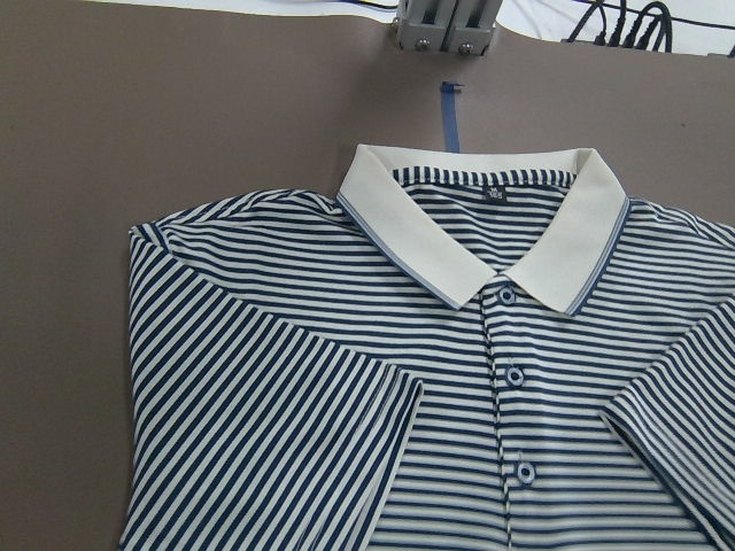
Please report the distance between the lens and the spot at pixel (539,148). approx. 37.9 cm
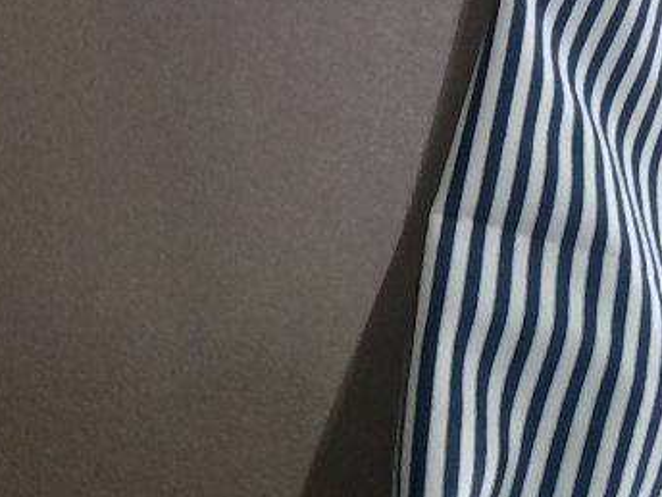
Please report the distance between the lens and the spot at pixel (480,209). approx. 18.3 cm
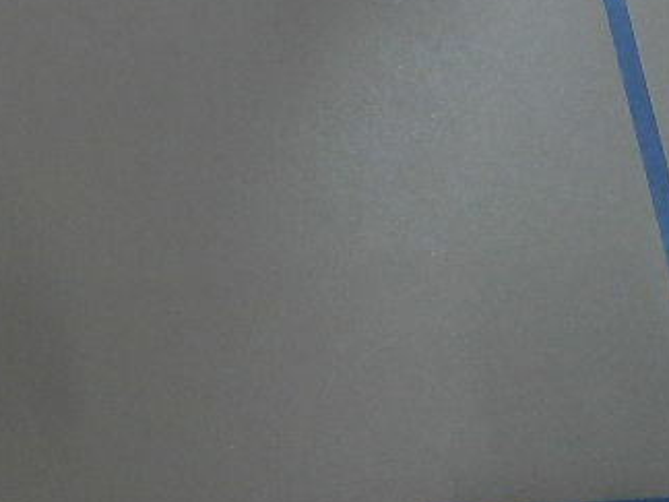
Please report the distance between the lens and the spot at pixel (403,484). approx. 31.5 cm
